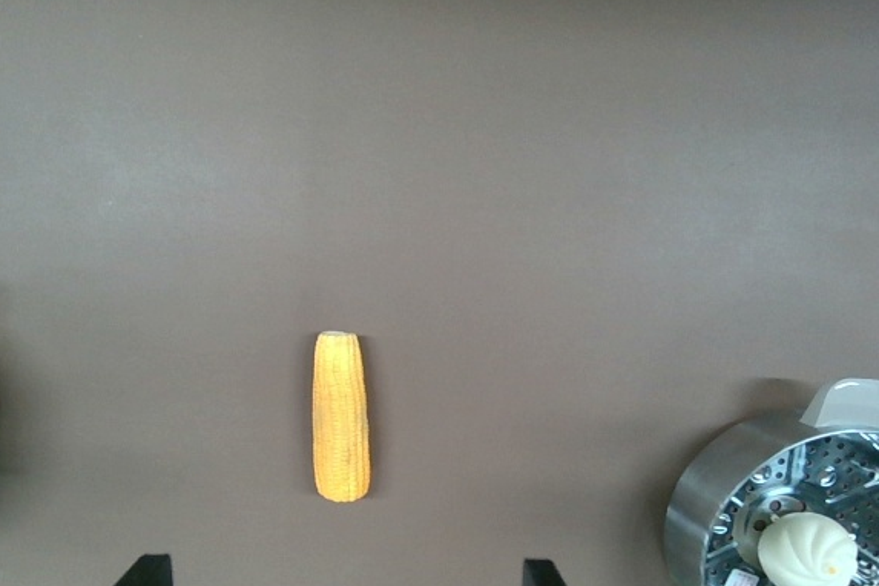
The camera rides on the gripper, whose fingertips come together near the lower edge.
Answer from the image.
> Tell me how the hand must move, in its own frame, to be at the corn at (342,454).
left: 2.9cm, down: 6.8cm and forward: 35.5cm
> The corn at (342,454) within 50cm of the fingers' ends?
yes
